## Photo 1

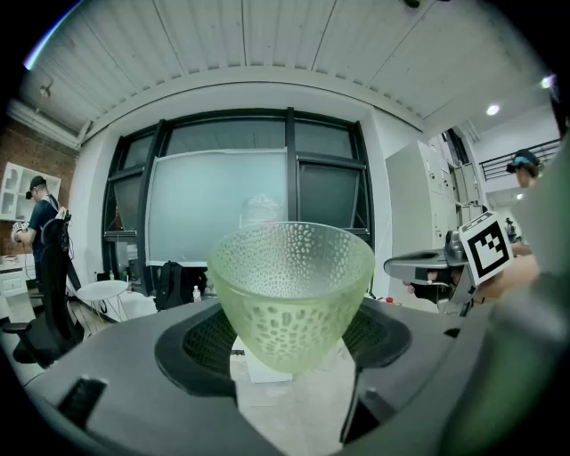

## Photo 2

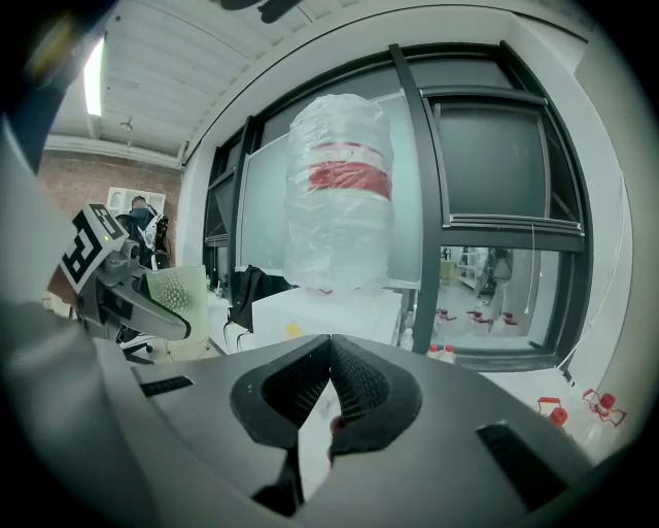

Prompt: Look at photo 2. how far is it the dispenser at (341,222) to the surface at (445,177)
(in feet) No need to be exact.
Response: approximately 2 ft

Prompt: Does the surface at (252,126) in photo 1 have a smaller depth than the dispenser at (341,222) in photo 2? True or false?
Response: false

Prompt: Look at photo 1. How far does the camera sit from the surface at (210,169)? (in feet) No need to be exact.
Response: approximately 4 ft

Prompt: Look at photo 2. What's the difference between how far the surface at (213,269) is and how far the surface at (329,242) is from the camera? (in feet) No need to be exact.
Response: approximately 5 ft

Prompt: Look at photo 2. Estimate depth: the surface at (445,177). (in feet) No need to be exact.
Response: approximately 2 ft

